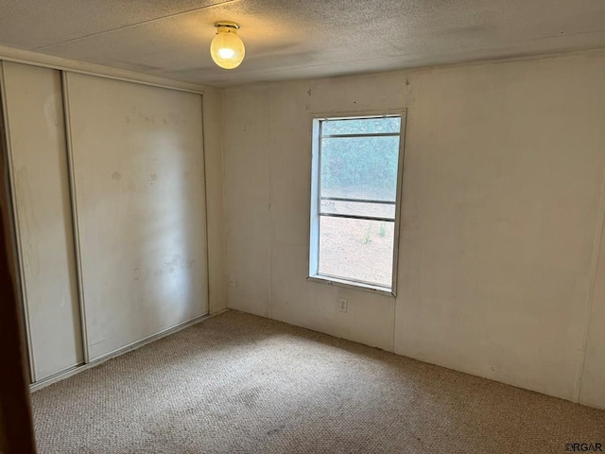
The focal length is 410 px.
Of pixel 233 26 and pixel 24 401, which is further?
pixel 233 26

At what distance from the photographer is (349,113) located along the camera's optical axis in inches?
130

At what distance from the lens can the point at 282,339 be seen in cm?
359

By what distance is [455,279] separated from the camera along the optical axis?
9.89 feet

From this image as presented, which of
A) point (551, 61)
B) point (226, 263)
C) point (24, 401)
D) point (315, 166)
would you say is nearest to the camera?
point (24, 401)

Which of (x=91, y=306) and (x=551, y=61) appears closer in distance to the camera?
(x=551, y=61)

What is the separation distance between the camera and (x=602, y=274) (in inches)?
99.4

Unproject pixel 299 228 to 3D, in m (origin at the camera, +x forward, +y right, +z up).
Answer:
(3.69, -0.03, -0.01)

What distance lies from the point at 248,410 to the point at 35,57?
8.48ft

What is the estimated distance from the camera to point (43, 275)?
279 centimetres

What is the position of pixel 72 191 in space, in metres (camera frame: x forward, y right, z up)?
(2.89, -1.62, 0.25)

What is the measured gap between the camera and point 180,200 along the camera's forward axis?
368 cm

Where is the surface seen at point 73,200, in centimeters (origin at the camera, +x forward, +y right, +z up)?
(290, -162, 18)

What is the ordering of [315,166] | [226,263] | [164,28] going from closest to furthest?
[164,28], [315,166], [226,263]

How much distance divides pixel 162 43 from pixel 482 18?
1687mm

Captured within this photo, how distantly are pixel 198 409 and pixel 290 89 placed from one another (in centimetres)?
259

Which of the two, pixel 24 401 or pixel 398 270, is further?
pixel 398 270

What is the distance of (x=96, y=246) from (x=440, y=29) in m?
2.71

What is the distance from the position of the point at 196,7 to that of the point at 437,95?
184 cm

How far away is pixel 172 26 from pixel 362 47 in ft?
3.51

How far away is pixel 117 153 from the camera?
10.3 ft

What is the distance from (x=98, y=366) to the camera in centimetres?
306

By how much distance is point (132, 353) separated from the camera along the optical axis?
3293 mm
